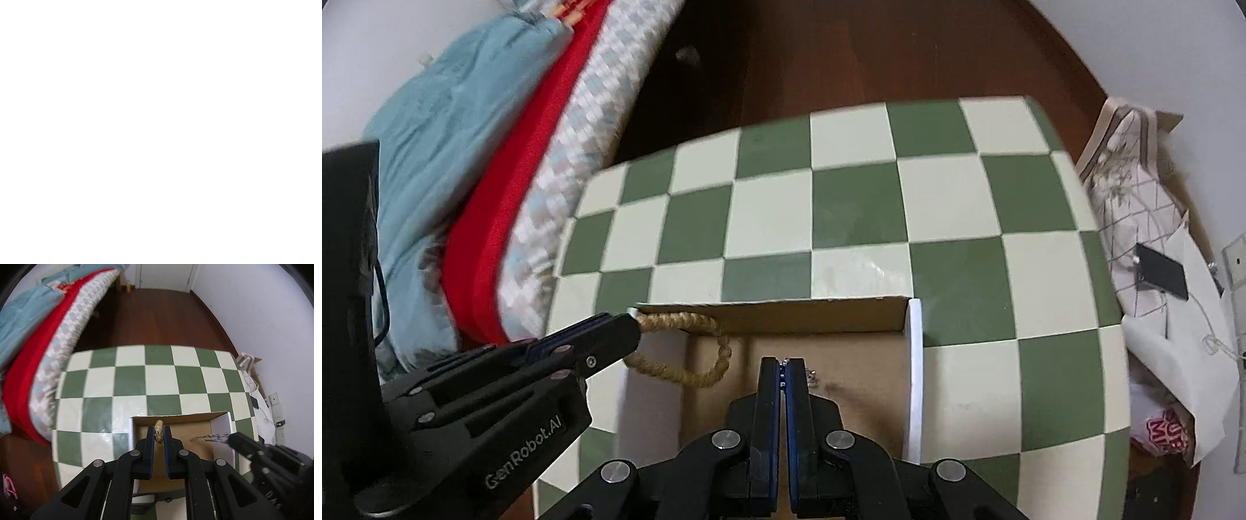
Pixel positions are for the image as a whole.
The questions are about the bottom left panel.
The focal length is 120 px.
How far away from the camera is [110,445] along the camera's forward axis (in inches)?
8.65

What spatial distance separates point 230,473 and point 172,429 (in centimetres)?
19.3

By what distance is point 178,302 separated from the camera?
1265 mm

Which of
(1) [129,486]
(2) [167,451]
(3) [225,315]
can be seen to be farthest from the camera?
(3) [225,315]

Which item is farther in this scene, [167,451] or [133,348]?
[133,348]

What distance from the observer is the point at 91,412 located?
0.238 m

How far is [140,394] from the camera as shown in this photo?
0.872 feet

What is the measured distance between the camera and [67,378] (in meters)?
0.256

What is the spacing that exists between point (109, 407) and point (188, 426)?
177 millimetres

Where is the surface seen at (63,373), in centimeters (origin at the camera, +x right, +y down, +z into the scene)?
(-26.6, -6.7, 25.9)

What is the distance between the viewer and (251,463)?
0.080 metres

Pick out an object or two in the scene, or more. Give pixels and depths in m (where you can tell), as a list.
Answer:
- tan beaded bracelet [158,434]
- chain [209,437]
- open cardboard box [220,424]: 0.220 m
- green-and-cream checkered table [157,378]: 0.285 m

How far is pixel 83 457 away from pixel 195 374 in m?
0.336

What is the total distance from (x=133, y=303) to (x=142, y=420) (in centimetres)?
153.9

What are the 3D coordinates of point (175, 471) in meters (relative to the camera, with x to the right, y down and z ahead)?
(0.011, 0.047, 0.067)

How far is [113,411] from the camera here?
24.5cm

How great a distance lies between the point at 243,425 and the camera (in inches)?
10.67

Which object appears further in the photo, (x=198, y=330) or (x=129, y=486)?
(x=198, y=330)
